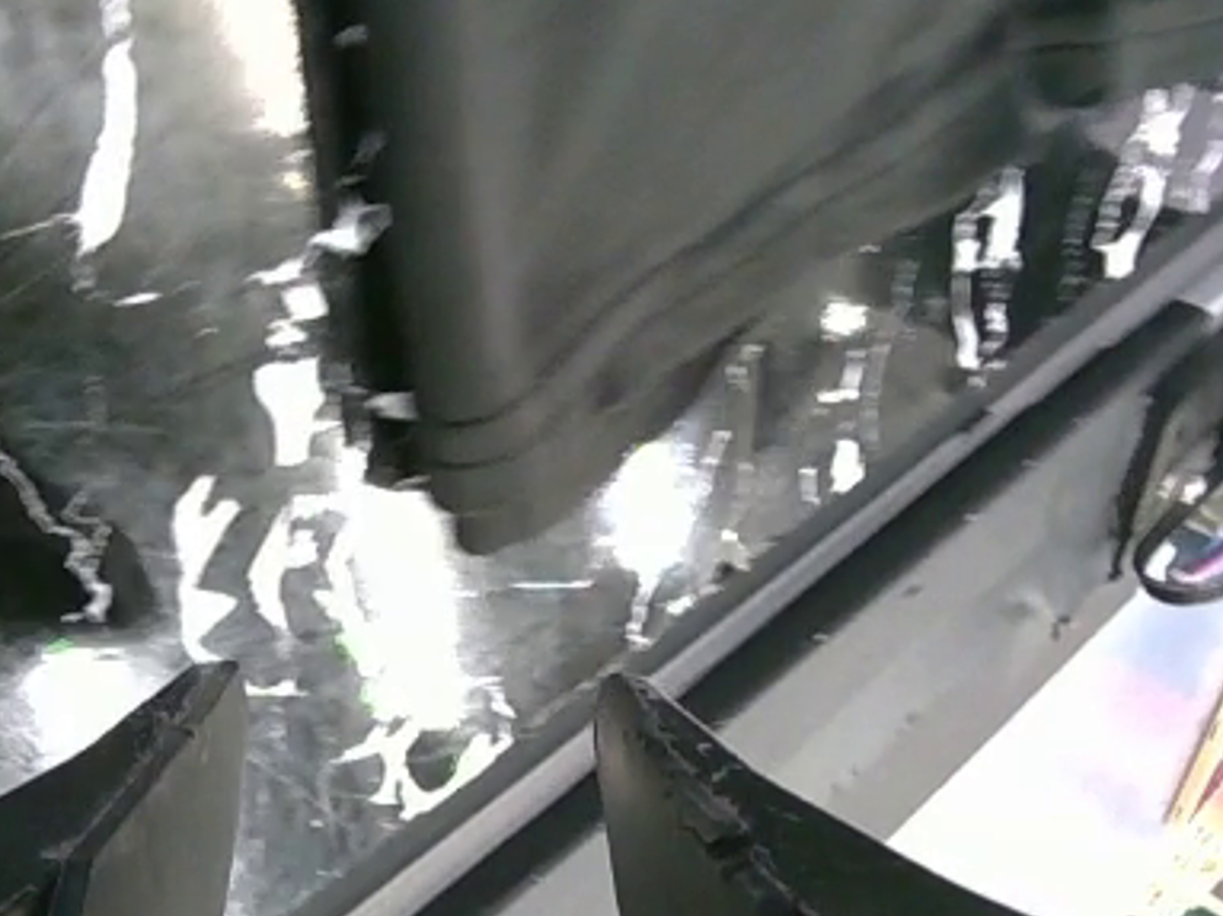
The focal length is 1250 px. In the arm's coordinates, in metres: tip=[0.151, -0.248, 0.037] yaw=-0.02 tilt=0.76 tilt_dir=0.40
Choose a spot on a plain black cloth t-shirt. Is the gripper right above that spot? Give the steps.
Plain black cloth t-shirt: pixel (691, 30)
Where the gripper would land: (288, 602)
Offset right in the image ≈ 0.067 m
Offset up in the image ≈ 0.065 m
Image right, in the arm's axes = (cos(yaw), sin(yaw)) = (cos(-0.02), sin(-0.02)) = (1.000, -0.020)
Image up, in the arm's axes = (-sin(yaw), cos(yaw)) = (0.020, 1.000)
Move = offset right × image right + offset up × image up = 0.067 × (1.000, -0.020) + 0.065 × (0.020, 1.000) = (0.068, 0.064) m
Goal = tip + move = (0.151, -0.248) + (0.068, 0.064) = (0.219, -0.184) m
Distance to move = √(0.068² + 0.064²) = 0.093 m
Lined up (within 0.02 m)? 0.093 ≥ 0.02, so no
